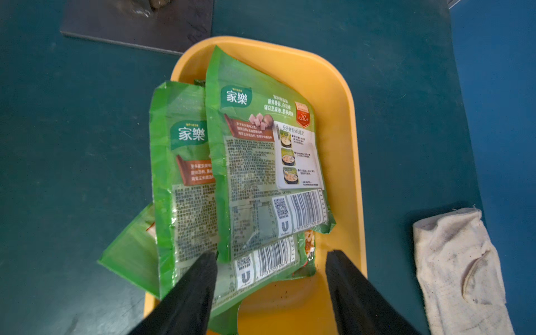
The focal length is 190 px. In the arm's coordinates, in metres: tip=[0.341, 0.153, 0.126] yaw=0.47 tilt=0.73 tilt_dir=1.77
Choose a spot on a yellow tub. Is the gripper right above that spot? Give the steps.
Yellow tub: at (352, 162)
Where the gripper would land: (255, 248)
Error right in the image: about 0.090 m
Error up in the image: about 0.065 m
Image right, in the arm's axes = (cos(yaw), sin(yaw)) = (cos(0.47), sin(0.47)) = (0.892, 0.453)
Image up, in the arm's axes = (-sin(yaw), cos(yaw)) = (-0.453, 0.892)
Move = error right * image right + error up * image up = 0.090 * (0.892, 0.453) + 0.065 * (-0.453, 0.892) = (0.051, 0.099) m
Goal = tip + move = (0.341, 0.153) + (0.051, 0.099) = (0.392, 0.252) m
Distance to move = sqrt(0.051^2 + 0.099^2) = 0.111 m
Lined up (within 0.02 m)? 0.111 >= 0.02, so no
